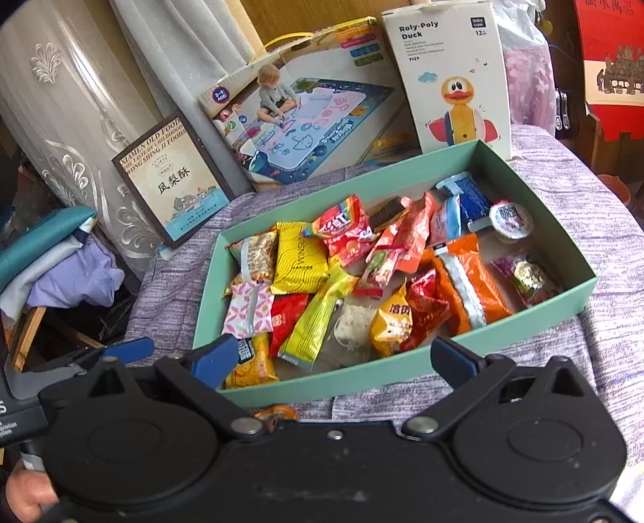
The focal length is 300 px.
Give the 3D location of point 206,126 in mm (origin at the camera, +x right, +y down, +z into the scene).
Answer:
(-224, -245, 455)

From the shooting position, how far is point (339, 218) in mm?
357

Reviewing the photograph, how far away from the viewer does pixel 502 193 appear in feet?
1.025

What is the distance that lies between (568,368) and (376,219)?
298 millimetres

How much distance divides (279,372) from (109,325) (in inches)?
36.37

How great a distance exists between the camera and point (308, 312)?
281 millimetres

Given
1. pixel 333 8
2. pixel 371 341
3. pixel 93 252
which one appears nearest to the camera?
pixel 371 341

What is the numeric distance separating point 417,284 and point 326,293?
87mm

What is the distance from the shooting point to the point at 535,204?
0.796 ft

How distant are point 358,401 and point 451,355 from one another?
0.169 m

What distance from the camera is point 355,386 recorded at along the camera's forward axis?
0.771 ft

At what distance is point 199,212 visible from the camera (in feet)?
1.758

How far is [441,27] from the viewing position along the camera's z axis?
0.246 meters

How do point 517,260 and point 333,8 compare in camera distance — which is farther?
point 333,8

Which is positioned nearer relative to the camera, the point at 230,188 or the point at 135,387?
the point at 135,387

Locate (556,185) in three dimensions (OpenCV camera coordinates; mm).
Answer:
(300, -107, 310)

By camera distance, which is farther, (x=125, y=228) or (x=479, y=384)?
(x=125, y=228)

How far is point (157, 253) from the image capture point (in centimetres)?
55.5

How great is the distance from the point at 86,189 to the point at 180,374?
0.580m

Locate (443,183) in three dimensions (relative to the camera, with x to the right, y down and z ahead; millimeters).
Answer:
(141, -105, 357)

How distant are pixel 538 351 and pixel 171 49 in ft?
2.079

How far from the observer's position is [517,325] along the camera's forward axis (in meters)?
0.192

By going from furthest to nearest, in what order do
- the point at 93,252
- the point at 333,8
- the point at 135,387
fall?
the point at 93,252
the point at 333,8
the point at 135,387
